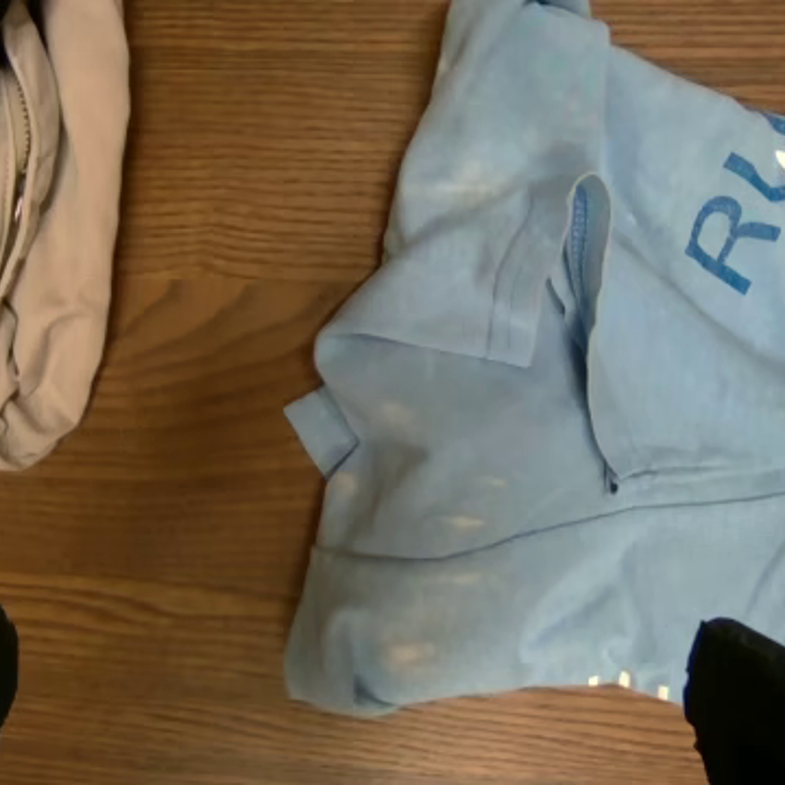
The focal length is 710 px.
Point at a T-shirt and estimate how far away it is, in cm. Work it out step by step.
Location: (670, 417)
Edge pixels: (664, 696), (689, 84)
Apparent span = √((689 − 664)² + (696 − 84)²) = 613 px
Actual span ≈ 22.3 cm
Depth = focal length × actual span / apparent span = 710 × 22.3 / 613 = 25.8 cm
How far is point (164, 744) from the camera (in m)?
0.290
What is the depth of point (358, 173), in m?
0.274
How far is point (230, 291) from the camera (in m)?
0.279
